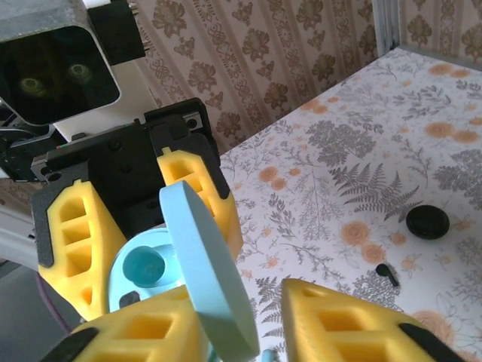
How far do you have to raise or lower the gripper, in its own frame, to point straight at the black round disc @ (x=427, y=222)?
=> Down by 13.7 centimeters
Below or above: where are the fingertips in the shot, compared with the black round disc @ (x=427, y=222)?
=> Below
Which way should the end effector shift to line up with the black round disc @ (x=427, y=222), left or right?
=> Right
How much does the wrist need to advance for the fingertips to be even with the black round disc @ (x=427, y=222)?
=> 24.9 centimeters
